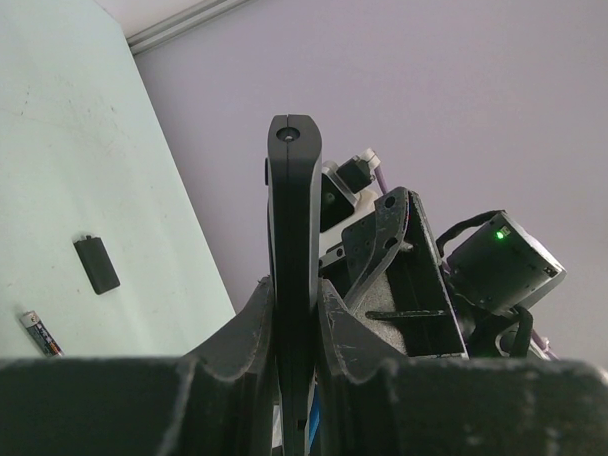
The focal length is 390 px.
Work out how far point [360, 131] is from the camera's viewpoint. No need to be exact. 76cm
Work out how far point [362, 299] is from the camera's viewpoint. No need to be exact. 19cm
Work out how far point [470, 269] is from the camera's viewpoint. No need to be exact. 27cm
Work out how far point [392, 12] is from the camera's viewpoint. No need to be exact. 75cm
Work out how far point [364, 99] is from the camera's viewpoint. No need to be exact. 76cm
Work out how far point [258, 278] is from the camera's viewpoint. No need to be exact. 79cm
